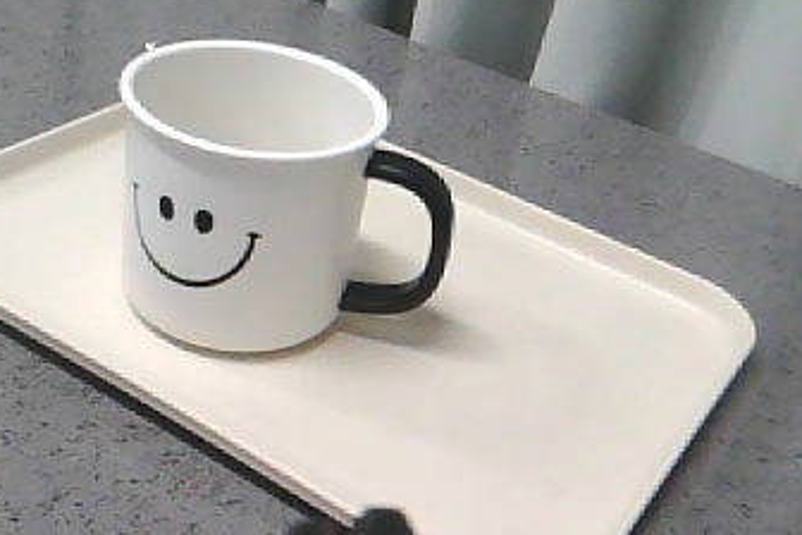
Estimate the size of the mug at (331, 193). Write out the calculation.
Actual size ≈ 11.2 cm
Edges: (124, 197), (446, 192)
Apparent size = √((446 - 124)² + (197 - 192)²) = 322 px
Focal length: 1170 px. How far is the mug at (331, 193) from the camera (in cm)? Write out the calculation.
Depth = focal length × actual size / apparent size = 1170 × 11.2 / 322 = 40.7 cm
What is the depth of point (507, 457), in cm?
40.5
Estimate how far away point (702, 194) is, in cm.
60.3
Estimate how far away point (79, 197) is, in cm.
50.3
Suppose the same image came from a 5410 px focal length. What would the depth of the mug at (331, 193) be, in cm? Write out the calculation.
Depth = focal length × actual size / apparent size = 5410 × 11.2 / 322 = 188.2 cm
